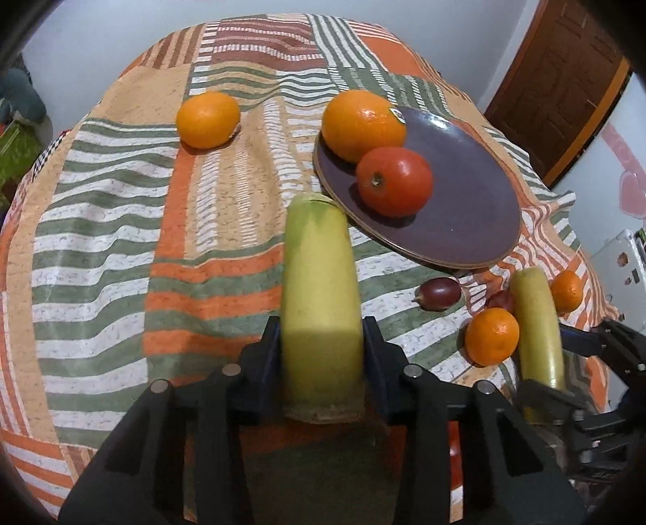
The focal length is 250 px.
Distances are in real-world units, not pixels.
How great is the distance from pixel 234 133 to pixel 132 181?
0.362ft

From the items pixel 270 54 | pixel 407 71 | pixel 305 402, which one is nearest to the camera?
pixel 305 402

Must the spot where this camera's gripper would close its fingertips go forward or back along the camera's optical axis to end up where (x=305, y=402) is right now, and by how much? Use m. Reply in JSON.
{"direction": "back", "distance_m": 0.045}

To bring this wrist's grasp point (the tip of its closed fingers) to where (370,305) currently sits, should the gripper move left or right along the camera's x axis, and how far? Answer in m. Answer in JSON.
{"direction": "right", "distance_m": 0.025}

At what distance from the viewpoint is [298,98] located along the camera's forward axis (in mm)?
247

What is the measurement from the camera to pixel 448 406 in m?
0.062

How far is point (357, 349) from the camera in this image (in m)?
0.098

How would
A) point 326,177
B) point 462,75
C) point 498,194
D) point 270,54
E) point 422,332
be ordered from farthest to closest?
point 462,75, point 270,54, point 498,194, point 326,177, point 422,332

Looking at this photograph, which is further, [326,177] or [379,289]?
[326,177]

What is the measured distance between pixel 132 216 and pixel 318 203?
13.8cm

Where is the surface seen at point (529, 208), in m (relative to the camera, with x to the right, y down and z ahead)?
(0.216, -0.055, 0.189)

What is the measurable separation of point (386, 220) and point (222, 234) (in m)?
0.110

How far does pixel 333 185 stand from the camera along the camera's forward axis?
6.52 inches

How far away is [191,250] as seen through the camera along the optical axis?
14.0 cm

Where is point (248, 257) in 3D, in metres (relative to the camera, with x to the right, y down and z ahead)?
(-0.045, -0.002, 0.144)

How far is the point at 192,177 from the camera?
0.178m

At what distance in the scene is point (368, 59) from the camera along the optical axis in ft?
1.052

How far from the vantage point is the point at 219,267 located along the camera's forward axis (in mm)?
137

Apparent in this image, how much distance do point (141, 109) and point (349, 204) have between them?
0.261m

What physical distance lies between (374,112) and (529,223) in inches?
6.98

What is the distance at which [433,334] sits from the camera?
127 millimetres

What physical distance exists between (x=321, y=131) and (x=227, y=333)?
0.515 feet

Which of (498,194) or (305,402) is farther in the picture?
(498,194)

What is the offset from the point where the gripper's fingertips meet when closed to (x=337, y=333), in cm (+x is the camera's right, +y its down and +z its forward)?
(0.6, -0.6, -3.4)

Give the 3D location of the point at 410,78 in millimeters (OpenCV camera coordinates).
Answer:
(147, -309, 319)

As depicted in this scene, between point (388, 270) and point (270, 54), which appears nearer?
point (388, 270)

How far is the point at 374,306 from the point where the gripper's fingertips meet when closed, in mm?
30
